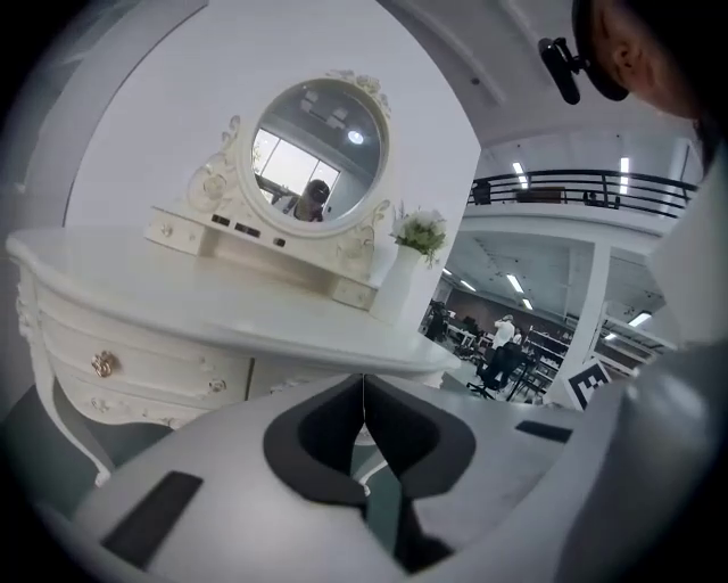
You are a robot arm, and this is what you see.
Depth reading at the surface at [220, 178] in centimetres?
36.6 cm
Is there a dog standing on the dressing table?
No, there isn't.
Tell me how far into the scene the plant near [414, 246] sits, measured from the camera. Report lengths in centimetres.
49.3 cm
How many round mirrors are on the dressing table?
One mirror.
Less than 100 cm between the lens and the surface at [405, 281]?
Yes
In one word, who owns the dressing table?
Unknown
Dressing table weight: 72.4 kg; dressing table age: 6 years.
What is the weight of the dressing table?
72.4 kg
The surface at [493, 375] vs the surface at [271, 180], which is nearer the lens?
The surface at [271, 180]
